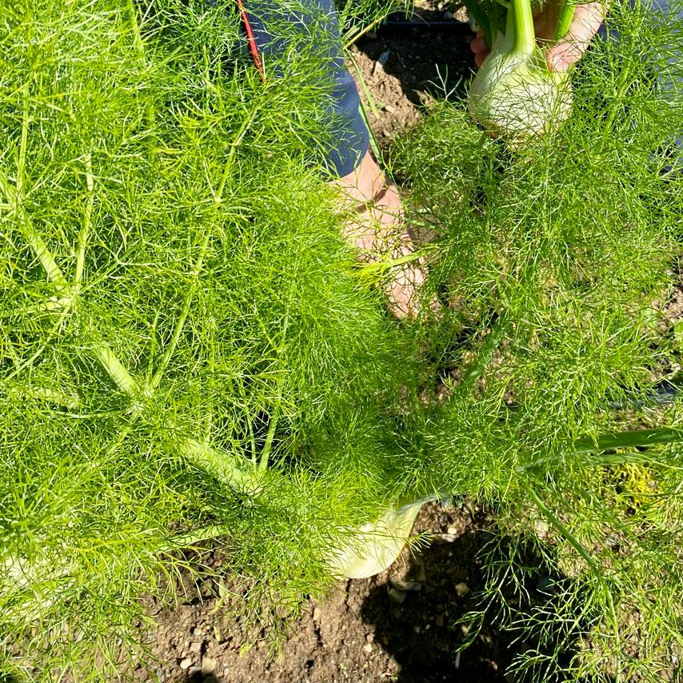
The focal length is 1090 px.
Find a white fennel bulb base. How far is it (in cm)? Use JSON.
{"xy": [520, 94], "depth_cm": 104.6}
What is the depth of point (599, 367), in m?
0.82
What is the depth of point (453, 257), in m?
0.90
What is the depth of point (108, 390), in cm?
81.0
